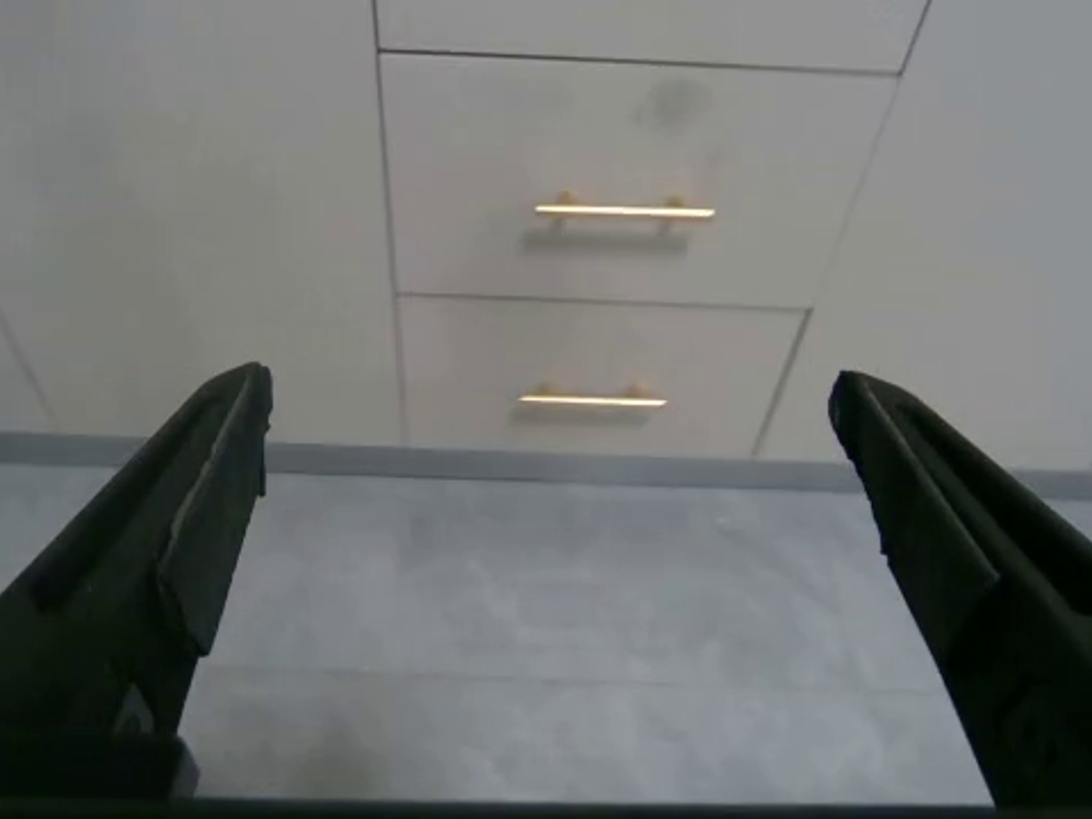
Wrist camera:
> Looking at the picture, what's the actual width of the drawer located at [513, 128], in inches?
8.1 in
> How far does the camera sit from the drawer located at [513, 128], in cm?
It's about 59.6 cm away.
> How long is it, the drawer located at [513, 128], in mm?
Probably 392 mm.
